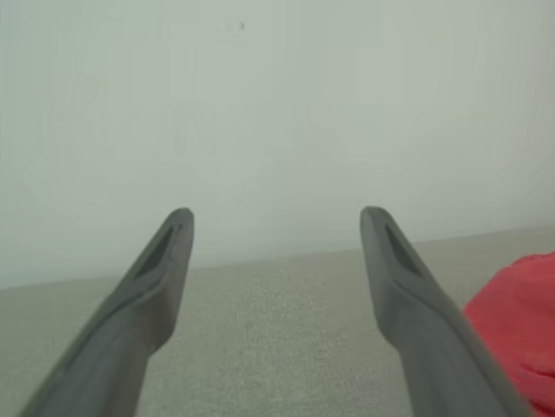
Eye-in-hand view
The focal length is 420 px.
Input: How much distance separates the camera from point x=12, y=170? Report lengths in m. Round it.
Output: That's 0.51 metres.
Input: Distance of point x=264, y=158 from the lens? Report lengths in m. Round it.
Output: Around 0.57 metres.
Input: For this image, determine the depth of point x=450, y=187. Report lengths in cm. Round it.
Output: I'd estimate 65 centimetres.
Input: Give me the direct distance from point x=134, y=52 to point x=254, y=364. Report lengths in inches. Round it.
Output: Best guess: 15 inches.
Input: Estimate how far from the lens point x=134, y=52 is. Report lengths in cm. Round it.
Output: It's roughly 50 centimetres from the lens.
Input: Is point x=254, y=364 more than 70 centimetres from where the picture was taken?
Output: No.
